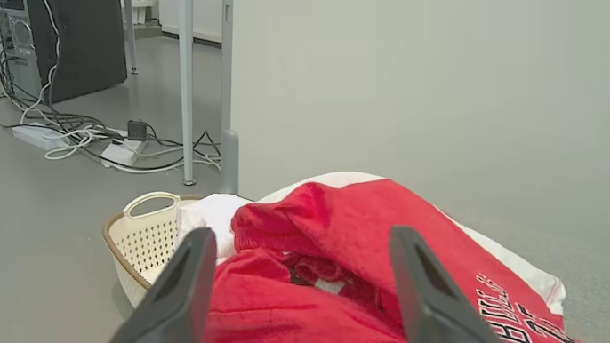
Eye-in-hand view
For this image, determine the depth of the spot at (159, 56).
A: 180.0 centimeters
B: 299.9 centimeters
B
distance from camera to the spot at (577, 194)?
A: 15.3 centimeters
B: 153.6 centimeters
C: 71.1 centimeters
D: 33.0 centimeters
C
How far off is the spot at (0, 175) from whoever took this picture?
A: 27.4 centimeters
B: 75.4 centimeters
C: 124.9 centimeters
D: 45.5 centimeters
C
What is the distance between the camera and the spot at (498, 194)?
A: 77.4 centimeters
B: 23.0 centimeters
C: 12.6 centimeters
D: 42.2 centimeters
A
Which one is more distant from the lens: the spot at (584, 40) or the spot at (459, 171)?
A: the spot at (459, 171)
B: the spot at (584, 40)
A
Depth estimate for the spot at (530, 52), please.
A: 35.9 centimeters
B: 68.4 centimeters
B
